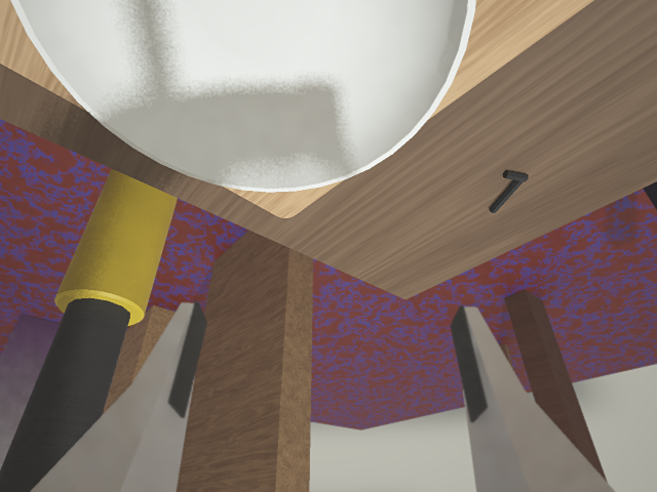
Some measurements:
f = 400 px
Measure pixel (438, 213) to the hex key at (510, 189), straight line. -> 5.9 cm
How far is the hex key at (510, 189) from where the picture was taken? -> The hex key at (510, 189) sits about 30.8 cm away.
How far from the camera would you say pixel (4, 276) is? -> Somewhere near 221.9 cm.
need distance the bowl at (256, 79) to pixel (280, 209) -> That's roughly 12.2 cm.
Checking: how far is pixel (548, 276) from pixel (44, 215)? -> 261.3 cm or so.
What's the camera's distance to pixel (548, 276)? -> Close to 227.3 cm.
How far from the camera would you say pixel (438, 213) is? -> Approximately 33.9 cm.
From pixel (4, 276), how far is pixel (491, 191)? -> Around 272.9 cm.
